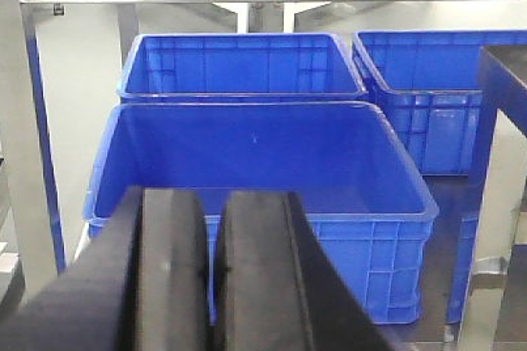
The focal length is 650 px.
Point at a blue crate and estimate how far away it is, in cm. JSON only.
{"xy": [335, 153], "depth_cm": 104.7}
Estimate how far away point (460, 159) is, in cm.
112.2
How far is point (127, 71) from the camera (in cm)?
115.1
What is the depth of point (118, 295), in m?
0.082
